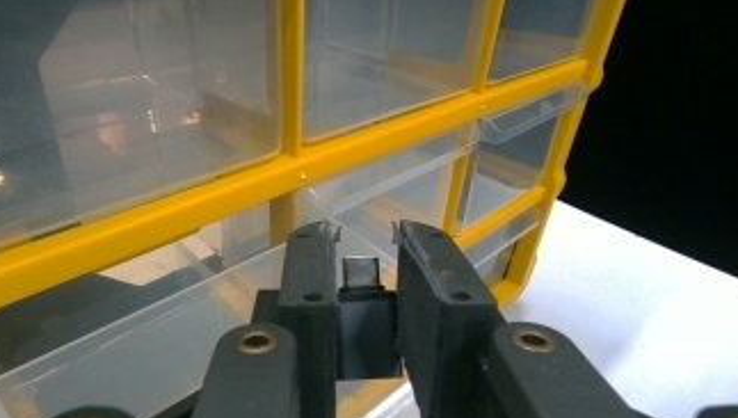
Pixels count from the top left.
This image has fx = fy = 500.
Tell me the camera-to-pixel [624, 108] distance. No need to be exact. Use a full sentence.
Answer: Pixel [624, 108] is at a depth of 1.10 metres.
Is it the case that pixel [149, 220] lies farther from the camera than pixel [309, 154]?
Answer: No.
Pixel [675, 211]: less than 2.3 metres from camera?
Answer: Yes.
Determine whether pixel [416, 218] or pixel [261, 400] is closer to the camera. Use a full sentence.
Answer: Of pixel [416, 218] and pixel [261, 400], the camera is closer to pixel [261, 400].
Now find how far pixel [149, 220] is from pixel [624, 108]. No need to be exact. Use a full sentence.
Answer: The Euclidean distance from pixel [624, 108] to pixel [149, 220] measures 1.14 metres.
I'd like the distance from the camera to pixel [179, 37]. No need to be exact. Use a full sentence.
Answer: Pixel [179, 37] appears at a camera distance of 0.14 metres.
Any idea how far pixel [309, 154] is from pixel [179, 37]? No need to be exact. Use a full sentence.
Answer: The real-world distance between pixel [309, 154] and pixel [179, 37] is approximately 0.07 metres.
